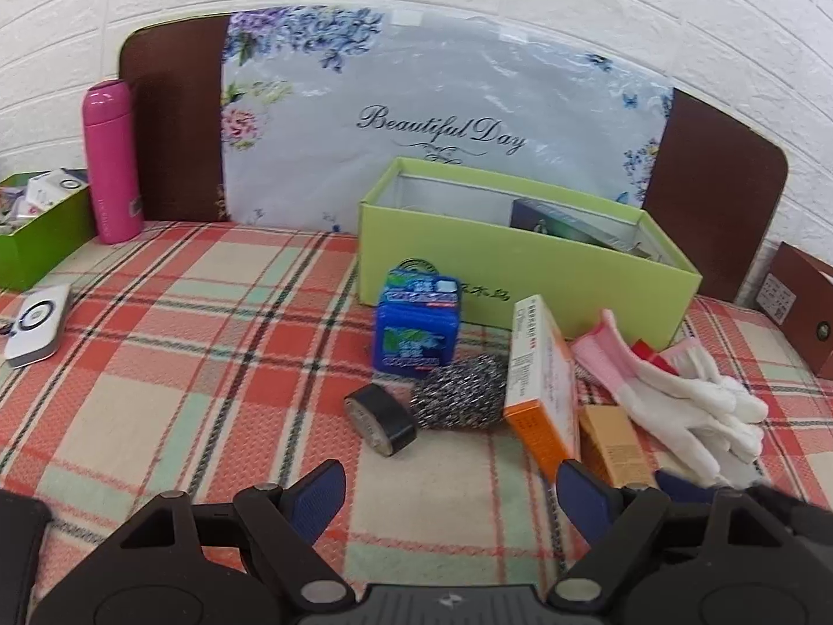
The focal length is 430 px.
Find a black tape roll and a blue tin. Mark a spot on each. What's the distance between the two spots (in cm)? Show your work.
Black tape roll: pixel (384, 421), depth ≈ 23.5 cm
Blue tin: pixel (417, 322), depth ≈ 26.7 cm
Gap in the image plane ≈ 6.0 cm
Depth gap = 26.7 − 23.5 = 3.2 cm
Distance = √(gap in the image plane² + depth gap²) = √(6.0² + 3.2²) = 6.8 cm
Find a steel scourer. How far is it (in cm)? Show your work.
Position in the image: (460, 390)
Edges: (459, 360), (459, 429)
Span in pixels = 429 − 360 = 69 px
Physical span ≈ 4.2 cm
Depth = focal length × physical span ÷ span in pixels = 430 × 4.2 ÷ 69 = 26.2 cm
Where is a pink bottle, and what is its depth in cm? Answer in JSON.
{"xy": [109, 159], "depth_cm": 32.6}
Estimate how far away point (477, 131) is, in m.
0.398
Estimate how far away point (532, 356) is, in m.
0.245
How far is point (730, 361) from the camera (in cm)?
39.4
